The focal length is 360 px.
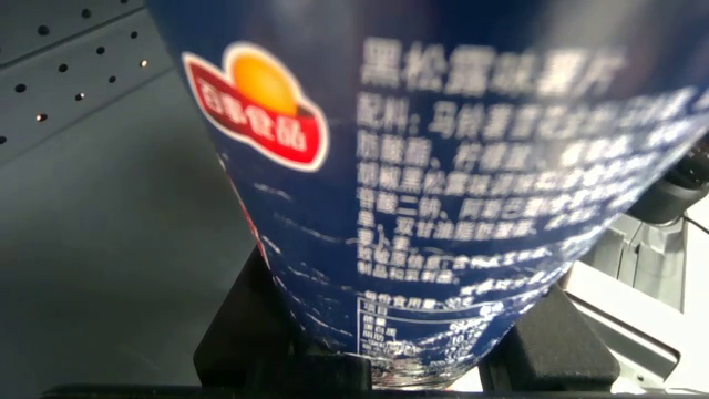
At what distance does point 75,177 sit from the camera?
0.747 ft

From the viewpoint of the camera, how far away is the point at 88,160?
0.233 metres
